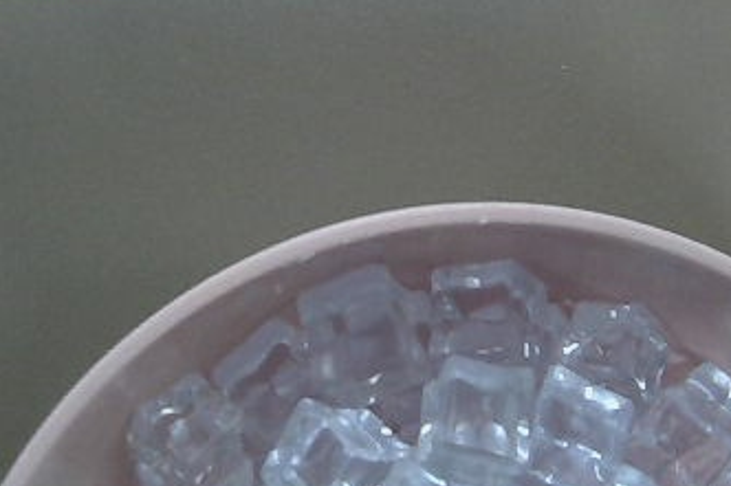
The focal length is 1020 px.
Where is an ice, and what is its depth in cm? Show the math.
Position in the image: (705, 423)
Opposite edges: (661, 394), (730, 463)
Size in pixels = √((730 − 661)² + (463 − 394)²) = 98 px
Actual size ≈ 2.1 cm
Depth = focal length × actual size ÷ size in pixels = 1020 × 2.1 ÷ 98 = 21.9 cm
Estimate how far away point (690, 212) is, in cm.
28.2
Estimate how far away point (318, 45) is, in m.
0.276
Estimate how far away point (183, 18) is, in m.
0.275
